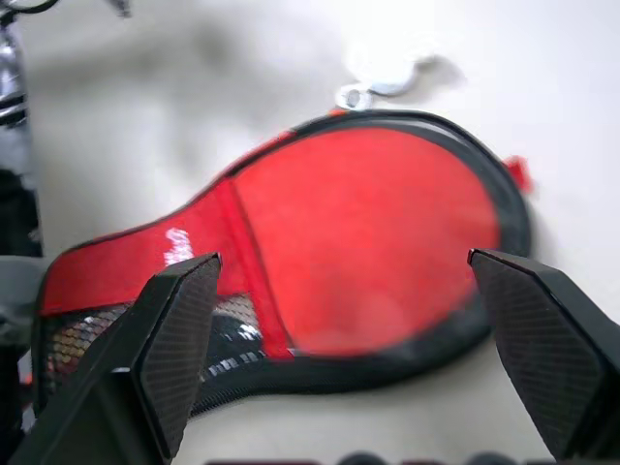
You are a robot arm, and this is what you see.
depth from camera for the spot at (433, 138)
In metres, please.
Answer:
Somewhere near 0.204 metres.
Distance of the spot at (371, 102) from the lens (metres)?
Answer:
0.258 metres from the camera.
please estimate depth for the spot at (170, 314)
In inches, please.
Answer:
It's roughly 2.7 inches from the lens.
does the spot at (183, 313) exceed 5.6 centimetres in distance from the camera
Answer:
yes
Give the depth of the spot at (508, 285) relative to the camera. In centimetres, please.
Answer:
About 8.5 centimetres.
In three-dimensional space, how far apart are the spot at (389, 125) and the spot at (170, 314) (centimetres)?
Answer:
My estimate is 17.6 centimetres.
